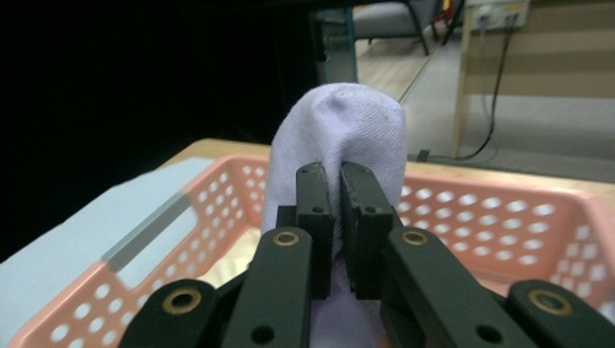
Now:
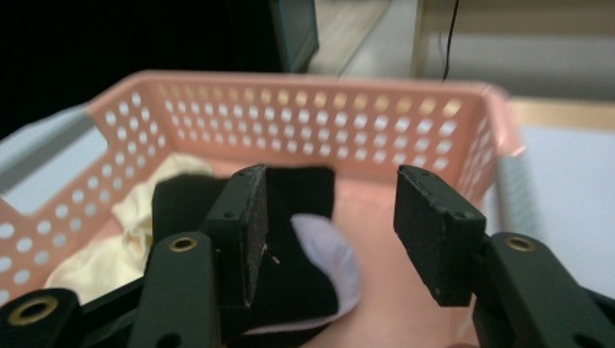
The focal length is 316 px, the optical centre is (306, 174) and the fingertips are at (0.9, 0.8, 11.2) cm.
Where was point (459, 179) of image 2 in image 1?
[550, 278]
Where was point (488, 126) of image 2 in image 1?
[593, 237]
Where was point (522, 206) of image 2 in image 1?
out of view
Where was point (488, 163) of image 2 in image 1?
[602, 280]
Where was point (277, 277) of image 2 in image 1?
out of view
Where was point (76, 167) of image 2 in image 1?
[171, 243]
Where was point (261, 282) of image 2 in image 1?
out of view
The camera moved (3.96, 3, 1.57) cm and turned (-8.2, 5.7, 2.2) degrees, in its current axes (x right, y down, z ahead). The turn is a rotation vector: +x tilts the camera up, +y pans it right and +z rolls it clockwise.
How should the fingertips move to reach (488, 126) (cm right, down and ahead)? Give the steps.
In image 1: (593, 237)
Lens distortion: small
Without the rotation = (593, 237) rotated by (8.2, -5.7, -2.2) degrees = (538, 178)
Shift in y = 178 - 126 = 52 px
Pixels from centre = 178 - 174 = 4 px
Depth = (focal length * move down - pixels from centre * move ahead) / shift = (316 * 3 - 4 * 1.57) / 52 = (948 - 6.28) / 52 = 941.72 / 52 = 18.1 cm
Right of the camera = (x - centre x) * depth / focal length = (488 - 306) * 18.1 / 316 = 10.4 cm
Down from the camera = (y - centre y) * depth / focal length = (126 - 174) * 18.1 / 316 = -2.7 cm
Offset = (right, down, depth) - fingertips = (10.4, -2.7, 18.1) - (0.9, 0.8, 11.2) = (9.5, -3.5, 6.9) cm
Between the fingers? no
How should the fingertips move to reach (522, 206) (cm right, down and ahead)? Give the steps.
In image 1: out of view, so can't triangulate
Depth ~ 12.6 cm
Right of the camera = (x - centre x) * depth / focal length = (522 - 306) * 12.6 / 316 = 8.6 cm
Down from the camera = (y - centre y) * depth / focal length = (206 - 174) * 12.6 / 316 = 1.3 cm
Offset = (right, down, depth) - fingertips = (8.6, 1.3, 12.6) - (0.9, 0.8, 11.2) = (7.7, 0.5, 1.4) cm
Between the fingers? no
